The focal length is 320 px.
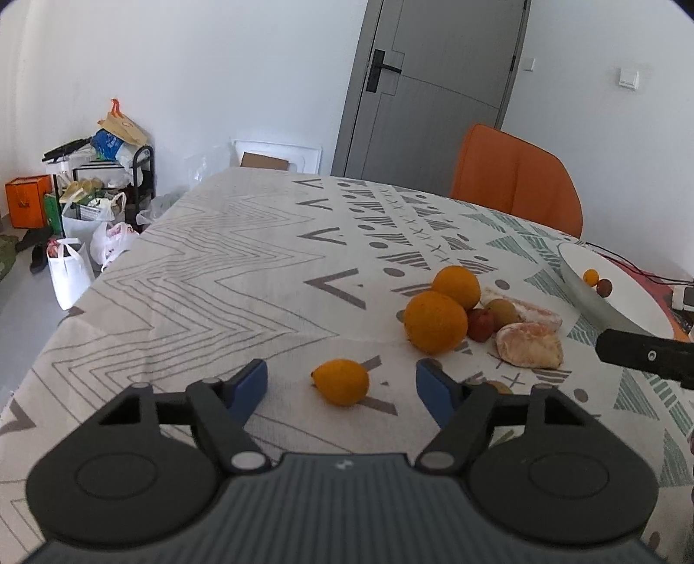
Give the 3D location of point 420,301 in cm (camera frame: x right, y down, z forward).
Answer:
(4.7, 0.7, 19.5)

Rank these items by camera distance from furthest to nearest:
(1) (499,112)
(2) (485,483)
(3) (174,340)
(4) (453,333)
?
(1) (499,112) → (4) (453,333) → (3) (174,340) → (2) (485,483)

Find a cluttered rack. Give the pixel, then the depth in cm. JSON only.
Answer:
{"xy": [87, 208], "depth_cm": 111.1}

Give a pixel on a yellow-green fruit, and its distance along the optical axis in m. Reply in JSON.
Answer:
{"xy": [503, 313], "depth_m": 0.225}

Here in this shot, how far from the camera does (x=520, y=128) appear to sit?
1.34m

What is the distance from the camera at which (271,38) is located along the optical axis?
117.5 cm

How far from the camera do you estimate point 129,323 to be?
165mm

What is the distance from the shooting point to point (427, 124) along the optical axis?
149.2cm

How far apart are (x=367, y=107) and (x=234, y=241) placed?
1.46 metres

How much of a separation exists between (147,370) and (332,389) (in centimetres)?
9.9

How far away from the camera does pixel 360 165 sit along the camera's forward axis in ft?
5.25

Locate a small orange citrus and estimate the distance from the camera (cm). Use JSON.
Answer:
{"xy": [341, 382], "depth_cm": 15.1}

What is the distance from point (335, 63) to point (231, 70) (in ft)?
1.67

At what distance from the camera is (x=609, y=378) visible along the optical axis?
8.22 inches

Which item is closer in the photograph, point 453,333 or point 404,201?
point 453,333

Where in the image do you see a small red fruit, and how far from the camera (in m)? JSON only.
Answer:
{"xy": [480, 325], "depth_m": 0.216}

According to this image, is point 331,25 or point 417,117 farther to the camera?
point 417,117

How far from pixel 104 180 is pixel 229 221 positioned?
1594 mm

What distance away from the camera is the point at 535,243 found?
0.43 m

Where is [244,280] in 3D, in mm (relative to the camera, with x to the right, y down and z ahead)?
(-70, -7, 222)

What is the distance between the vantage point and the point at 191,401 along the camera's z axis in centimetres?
8.3
